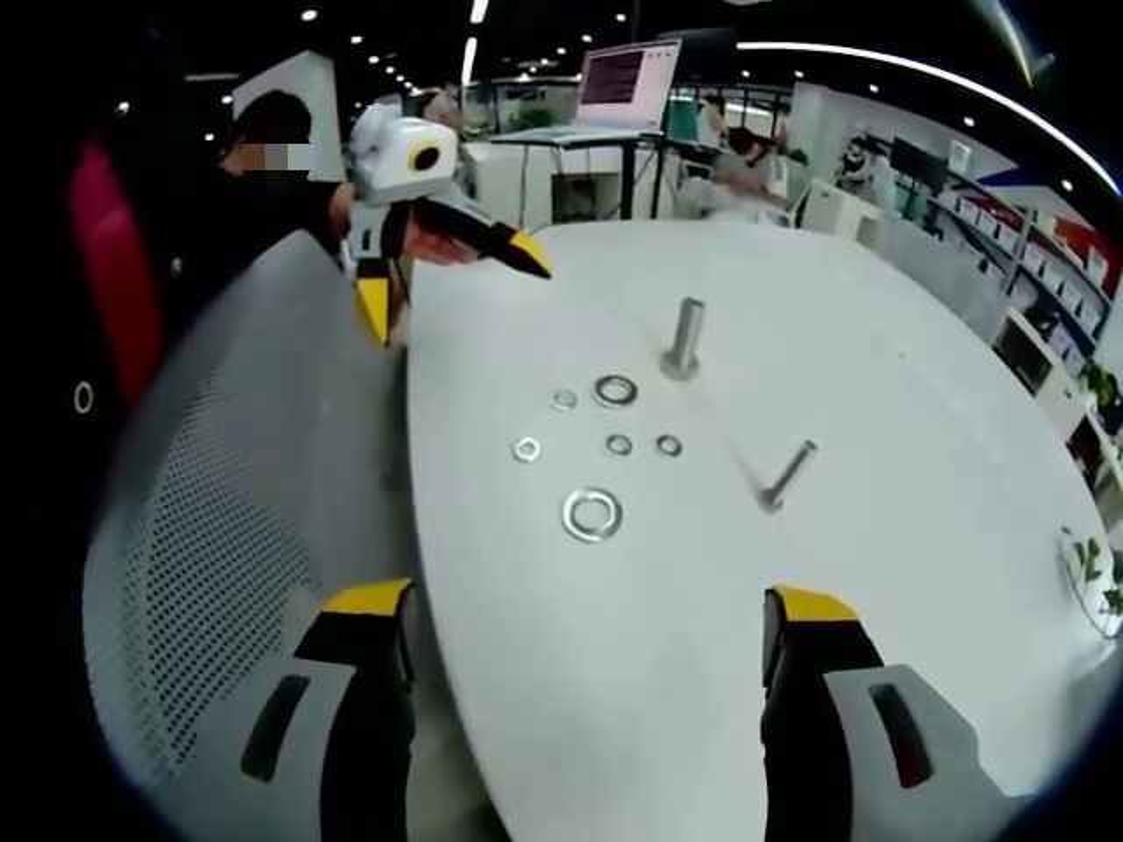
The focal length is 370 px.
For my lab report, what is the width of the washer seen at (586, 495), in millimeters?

36

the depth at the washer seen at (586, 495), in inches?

9.0

